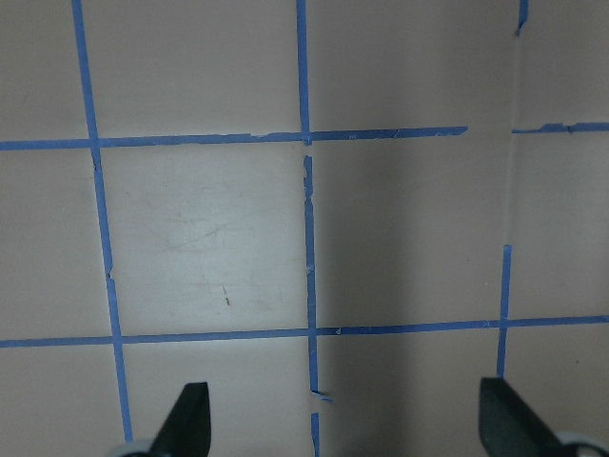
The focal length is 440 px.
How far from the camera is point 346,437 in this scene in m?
0.58

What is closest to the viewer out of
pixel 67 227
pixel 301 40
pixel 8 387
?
pixel 301 40

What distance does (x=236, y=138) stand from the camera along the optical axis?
50.3 centimetres

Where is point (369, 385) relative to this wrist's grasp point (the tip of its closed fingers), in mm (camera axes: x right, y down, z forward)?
(68, 142, 408)

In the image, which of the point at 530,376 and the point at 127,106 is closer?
the point at 127,106

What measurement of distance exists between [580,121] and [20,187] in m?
0.65

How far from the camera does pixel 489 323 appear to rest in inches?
21.87

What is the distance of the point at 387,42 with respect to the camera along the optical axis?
1.599 feet

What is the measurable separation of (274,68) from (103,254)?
0.971 ft

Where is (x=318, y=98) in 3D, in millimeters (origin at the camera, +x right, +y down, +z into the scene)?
(12, -148, 497)

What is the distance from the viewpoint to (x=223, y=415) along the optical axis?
571 mm

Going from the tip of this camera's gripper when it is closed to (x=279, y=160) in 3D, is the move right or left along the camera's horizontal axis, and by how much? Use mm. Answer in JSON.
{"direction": "left", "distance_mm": 45}

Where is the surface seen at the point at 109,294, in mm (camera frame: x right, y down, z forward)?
(-239, 78, 535)

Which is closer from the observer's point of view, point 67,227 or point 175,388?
point 67,227

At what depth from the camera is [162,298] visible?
1.765ft

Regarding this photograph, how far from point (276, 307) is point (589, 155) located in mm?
414

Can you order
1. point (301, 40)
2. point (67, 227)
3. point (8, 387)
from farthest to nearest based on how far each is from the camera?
point (8, 387), point (67, 227), point (301, 40)

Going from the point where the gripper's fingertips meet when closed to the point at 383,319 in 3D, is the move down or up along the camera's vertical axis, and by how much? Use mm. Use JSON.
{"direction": "down", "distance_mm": 54}

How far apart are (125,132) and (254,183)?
155 millimetres

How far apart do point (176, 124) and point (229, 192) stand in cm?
9.7

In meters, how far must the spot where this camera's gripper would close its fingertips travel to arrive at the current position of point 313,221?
0.37

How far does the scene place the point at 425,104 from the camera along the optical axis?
0.50 metres

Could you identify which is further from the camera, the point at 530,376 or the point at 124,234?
the point at 530,376

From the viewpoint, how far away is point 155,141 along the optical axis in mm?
501

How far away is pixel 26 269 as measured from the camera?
20.71 inches

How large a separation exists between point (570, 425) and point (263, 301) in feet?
1.46

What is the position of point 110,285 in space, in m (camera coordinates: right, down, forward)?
(-0.237, 0.066, 0.533)
